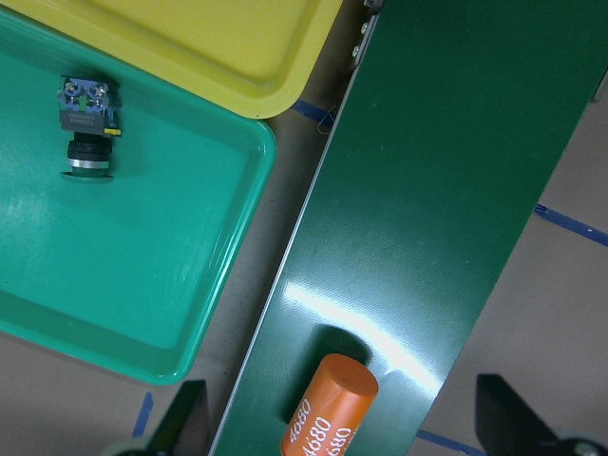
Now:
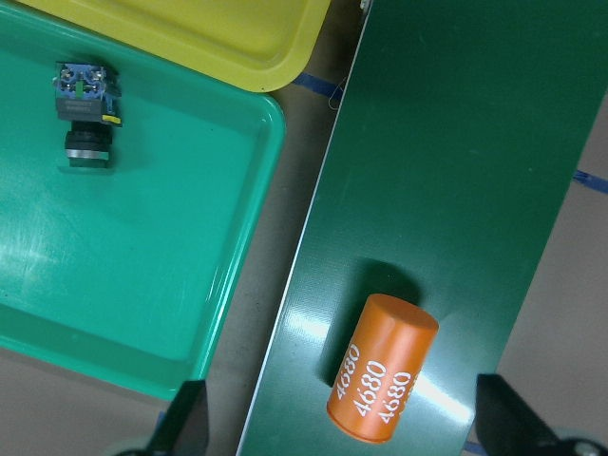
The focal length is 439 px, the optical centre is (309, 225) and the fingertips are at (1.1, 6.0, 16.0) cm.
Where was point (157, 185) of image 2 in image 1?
[153, 192]
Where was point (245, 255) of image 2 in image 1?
[233, 262]
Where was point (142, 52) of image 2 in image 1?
[143, 72]
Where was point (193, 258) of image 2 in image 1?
[184, 259]
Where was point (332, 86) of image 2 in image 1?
[323, 112]
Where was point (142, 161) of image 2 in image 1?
[139, 168]
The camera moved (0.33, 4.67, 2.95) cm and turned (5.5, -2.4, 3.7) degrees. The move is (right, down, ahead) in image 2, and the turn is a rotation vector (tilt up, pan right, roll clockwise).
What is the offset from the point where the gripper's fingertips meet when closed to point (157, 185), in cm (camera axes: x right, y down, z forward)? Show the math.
In image 1: (153, 192)
Lens distortion: small
Without the rotation = (153, 192) rotated by (-5.5, 2.4, -3.7) degrees = (173, 244)
Disparity in y = 244 − 185 = 59 px
Pixels from centre = 244 − 225 = 19 px
Depth = (focal length × move down − pixels from centre × move ahead) ÷ disparity = (439 × 4.67 − 19 × 2.95) ÷ 59 = (2050.13 − 56.05) ÷ 59 = 1994.08 ÷ 59 = 33.8 cm
Right of the camera = (x − centre x) × depth ÷ focal length = (157 − 309) × 33.8 ÷ 439 = -11.7 cm
Down from the camera = (y − centre y) × depth ÷ focal length = (185 − 225) × 33.8 ÷ 439 = -3.1 cm
From the fingertips = (right, down, depth) − fingertips = (-11.7, -3.1, 33.8) − (1.1, 6.0, 16.0) = (-12.8, -9.1, 17.8) cm
Would closing now pinch that exact spot? no
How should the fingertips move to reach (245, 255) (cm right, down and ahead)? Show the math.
In image 1: (233, 262)
Lens distortion: small
Without the rotation = (233, 262) rotated by (-5.5, 2.4, -3.7) degrees = (255, 309)
Disparity in y = 309 − 255 = 54 px
Pixels from centre = 309 − 225 = 84 px
Depth = (focal length × move down − pixels from centre × move ahead) ÷ disparity = (439 × 4.67 − 84 × 2.95) ÷ 54 = (2050.13 − 247.8) ÷ 54 = 1802.33 ÷ 54 = 33.4 cm
Right of the camera = (x − centre x) × depth ÷ focal length = (245 − 309) × 33.4 ÷ 439 = -4.9 cm
Down from the camera = (y − centre y) × depth ÷ focal length = (255 − 225) × 33.4 ÷ 439 = 2.3 cm
From the fingertips = (right, down, depth) − fingertips = (-4.9, 2.3, 33.4) − (1.1, 6.0, 16.0) = (-6.0, -3.7, 17.4) cm
Would closing now pinch that exact spot? no
